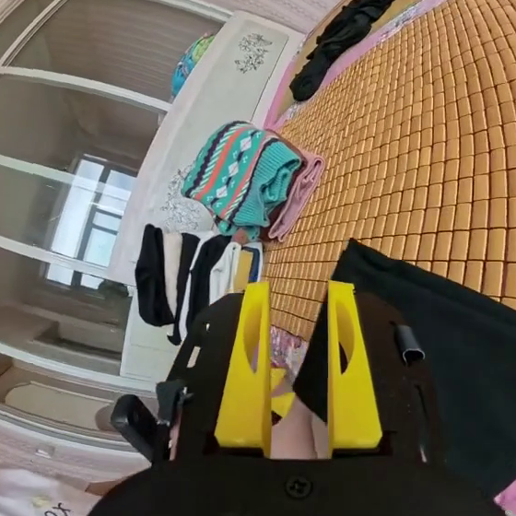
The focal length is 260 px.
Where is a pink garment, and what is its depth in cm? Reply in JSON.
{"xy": [303, 187], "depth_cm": 69.8}
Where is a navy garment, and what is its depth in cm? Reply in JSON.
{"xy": [506, 381], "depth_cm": 20.8}
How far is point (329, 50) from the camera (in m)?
0.82
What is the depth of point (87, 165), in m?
1.11
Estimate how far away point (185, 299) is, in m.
0.78
